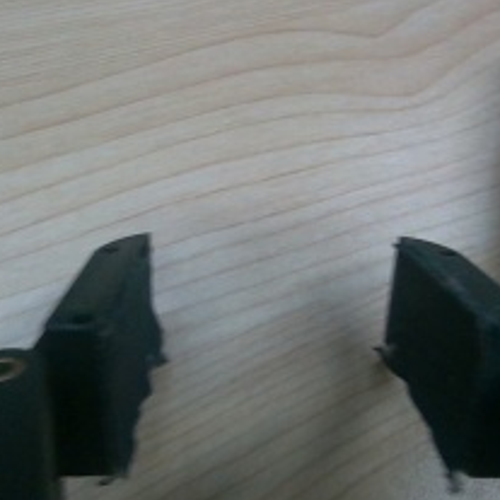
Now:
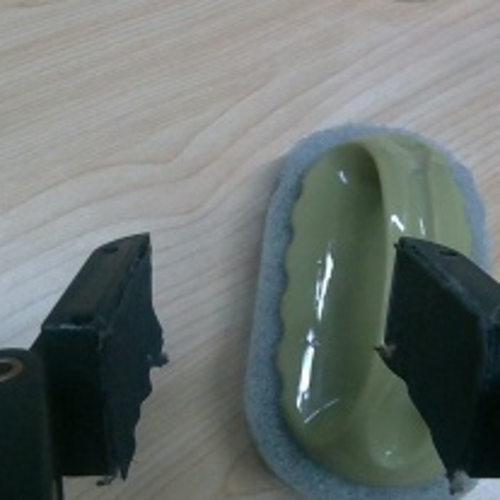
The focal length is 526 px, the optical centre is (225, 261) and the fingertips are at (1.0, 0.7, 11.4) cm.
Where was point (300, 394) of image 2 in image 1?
out of view
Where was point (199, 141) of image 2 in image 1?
[416, 19]
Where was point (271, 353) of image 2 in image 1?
out of view
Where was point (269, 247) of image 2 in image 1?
out of view
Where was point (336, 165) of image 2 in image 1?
out of view
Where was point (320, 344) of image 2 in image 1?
out of view
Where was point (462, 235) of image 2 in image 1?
out of view
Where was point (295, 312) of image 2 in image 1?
out of view
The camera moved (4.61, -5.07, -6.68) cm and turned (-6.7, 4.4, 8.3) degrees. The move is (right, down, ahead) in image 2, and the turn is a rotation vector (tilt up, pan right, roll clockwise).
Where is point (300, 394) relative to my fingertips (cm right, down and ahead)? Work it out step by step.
In image 1: out of view, so can't triangulate
Depth ≈ 15.8 cm
Right of the camera = (x − centre x) × depth / focal length = (300 − 225) × 15.8 / 526 = 2.3 cm
Down from the camera = (y − centre y) × depth / focal length = (394 − 261) × 15.8 / 526 = 4.0 cm
Offset = (right, down, depth) − fingertips = (2.3, 4.0, 15.8) − (1.0, 0.7, 11.4) = (1.3, 3.3, 4.4) cm
Is that point where the fingertips would close? no
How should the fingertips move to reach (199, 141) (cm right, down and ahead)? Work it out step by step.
In image 1: (416, 19)
Lens distortion: small
Corrected for the turn = (416, 19) rotated by (6.7, -4.4, -8.3) degrees = (340, -77)
Shift in y = -77 − 141 = -218 px
Pixels from centre = -77 − 261 = -338 px
Depth = (focal length × move down − pixels from centre × move ahead) / shift = (526 × (-5.07) − (-338) × (-6.68)) / (-218) = (-2666.82 − 2257.84) / (-218) = -4924.66 / (-218) = 22.6 cm
Right of the camera = (x − centre x) × depth / focal length = (199 − 225) × 22.6 / 526 = -1.1 cm
Down from the camera = (y − centre y) × depth / focal length = (141 − 261) × 22.6 / 526 = -5.2 cm
Offset = (right, down, depth) − fingertips = (-1.1, -5.2, 22.6) − (1.0, 0.7, 11.4) = (-2.1, -5.9, 11.2) cm
Is that point where the fingertips would close? no
